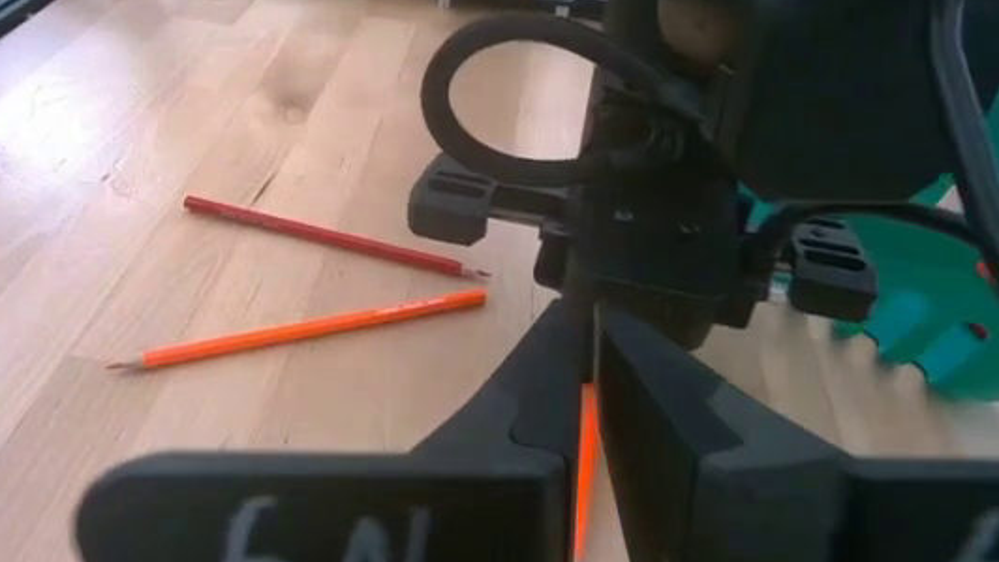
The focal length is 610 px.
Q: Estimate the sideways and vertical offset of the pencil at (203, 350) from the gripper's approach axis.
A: Move 6.1 inches left and 3.5 inches down.
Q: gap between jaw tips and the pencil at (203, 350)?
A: That's about 9.1 inches.
